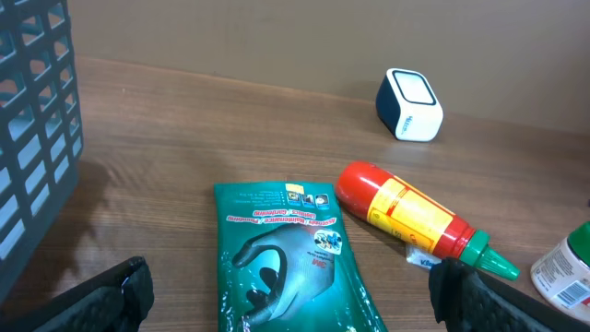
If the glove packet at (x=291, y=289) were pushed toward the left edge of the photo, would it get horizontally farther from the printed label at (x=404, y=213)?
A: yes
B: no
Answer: A
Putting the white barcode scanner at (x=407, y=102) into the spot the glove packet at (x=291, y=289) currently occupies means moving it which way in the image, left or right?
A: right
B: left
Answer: B
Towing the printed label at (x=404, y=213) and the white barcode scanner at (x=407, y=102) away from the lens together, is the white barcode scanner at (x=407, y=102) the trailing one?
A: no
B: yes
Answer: A
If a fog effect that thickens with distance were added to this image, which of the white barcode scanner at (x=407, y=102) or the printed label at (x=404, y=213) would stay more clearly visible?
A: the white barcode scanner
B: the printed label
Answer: B
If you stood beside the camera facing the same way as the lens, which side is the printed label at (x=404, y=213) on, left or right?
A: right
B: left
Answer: A
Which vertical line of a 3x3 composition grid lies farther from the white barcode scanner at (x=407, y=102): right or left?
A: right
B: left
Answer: B
